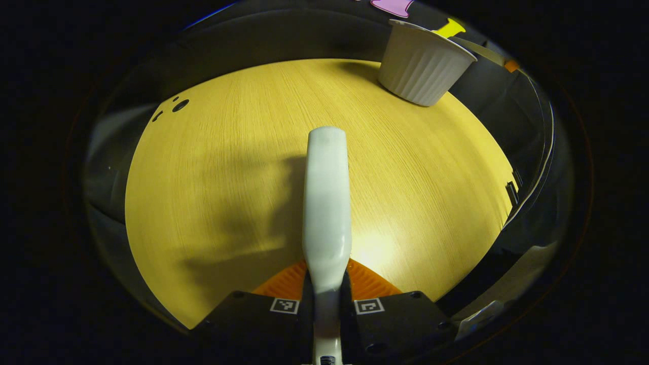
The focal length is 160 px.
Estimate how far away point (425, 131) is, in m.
0.25
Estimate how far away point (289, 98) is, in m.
0.23
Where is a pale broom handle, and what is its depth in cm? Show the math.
Pixel: (326, 203)
Opposite edges: (302, 245), (351, 245)
Size in pixels = 351 - 302 = 49 px
Real size ~ 3.4 cm
Depth = focal length * real size / size in pixels = 160 * 3.4 / 49 = 11.1 cm
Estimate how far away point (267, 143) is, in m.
0.19
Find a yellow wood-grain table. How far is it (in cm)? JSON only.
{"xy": [213, 167], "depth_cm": 17.3}
